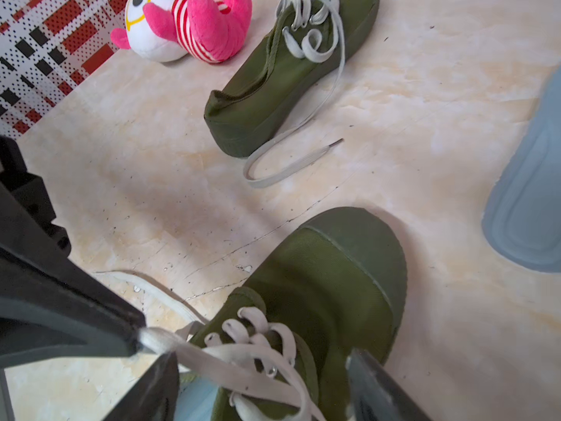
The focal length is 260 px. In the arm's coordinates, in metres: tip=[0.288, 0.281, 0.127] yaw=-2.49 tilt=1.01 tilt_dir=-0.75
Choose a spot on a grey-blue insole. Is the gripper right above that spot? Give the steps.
Grey-blue insole: at (559, 195)
Spot straight below the gripper: (275, 378)
Offset right in the picture ≈ 0.195 m
Offset up in the picture ≈ 0.109 m
Picture right, in the arm's axes = (cos(yaw), sin(yaw)) = (cos(-2.49), sin(-2.49)) = (-0.795, -0.606)
Picture up, in the arm's axes = (-sin(yaw), cos(yaw)) = (0.606, -0.795)
Move = offset right * picture right + offset up * picture up = 0.195 * (-0.795, -0.606) + 0.109 * (0.606, -0.795) = (-0.089, -0.205) m
New position = tip + move = (0.288, 0.281) + (-0.089, -0.205) = (0.199, 0.076) m
Length of the move = sqrt((-0.089)^2 + (-0.205)^2) = 0.223 m
Lined up (within 0.02 m)? 0.223 >= 0.02, so no
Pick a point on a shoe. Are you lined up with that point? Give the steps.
Shoe: at (317, 304)
Spot straight below the gripper: (275, 378)
Offset right in the picture ≈ 0.019 m
Offset up in the picture ≈ 0.042 m
Picture right, in the arm's axes = (cos(yaw), sin(yaw)) = (cos(-2.49), sin(-2.49)) = (-0.795, -0.606)
Picture up, in the arm's axes = (-sin(yaw), cos(yaw)) = (0.606, -0.795)
Move = offset right * picture right + offset up * picture up = 0.019 * (-0.795, -0.606) + 0.042 * (0.606, -0.795) = (0.010, -0.045) m
New position = tip + move = (0.288, 0.281) + (0.010, -0.045) = (0.298, 0.236) m
Length of the move = sqrt(0.010^2 + (-0.045)^2) = 0.046 m
Lined up (within 0.02 m)? 0.046 >= 0.02, so no
